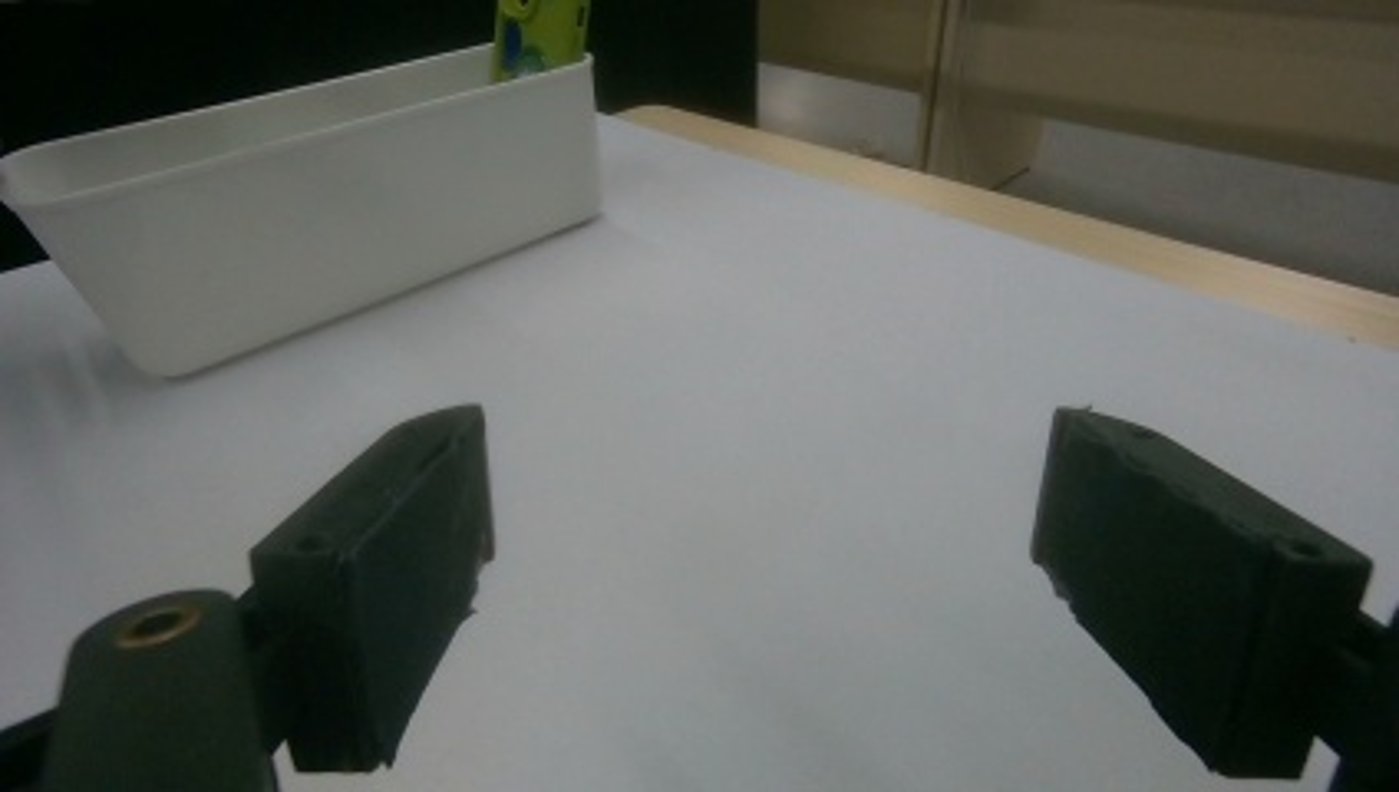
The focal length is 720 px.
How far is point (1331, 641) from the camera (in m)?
0.060
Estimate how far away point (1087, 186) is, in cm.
213.0
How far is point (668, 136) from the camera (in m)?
0.571
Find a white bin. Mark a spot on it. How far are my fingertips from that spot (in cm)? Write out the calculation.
Where the fingertips would meet: pixel (755, 437), depth ~ 11.2 cm
White bin: pixel (235, 219), depth ~ 32.5 cm
Ahead = object depth - fingertip depth = 32.5 - 11.2 = 21.3 cm
Right of the fingertips ~ -22.0 cm
Down from the fingertips ~ -8.7 cm
Total distance = sqrt(ahead**2 + right**2 + down**2) = sqrt(21.3**2 + (-22.0)**2 + (-8.7)**2) = 31.8 cm
